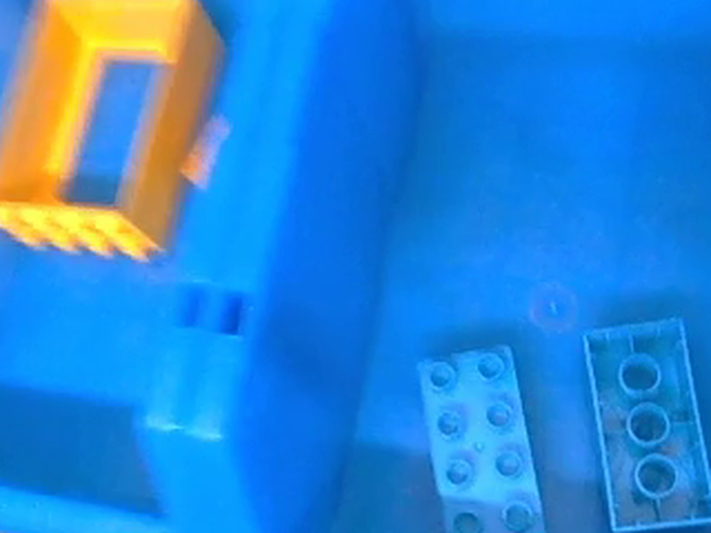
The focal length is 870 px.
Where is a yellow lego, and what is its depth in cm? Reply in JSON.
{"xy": [85, 25], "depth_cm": 35.5}
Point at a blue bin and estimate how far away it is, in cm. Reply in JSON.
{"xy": [554, 92], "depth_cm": 32.9}
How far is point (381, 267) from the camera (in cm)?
31.6
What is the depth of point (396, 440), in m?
0.305
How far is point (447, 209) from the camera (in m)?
0.324
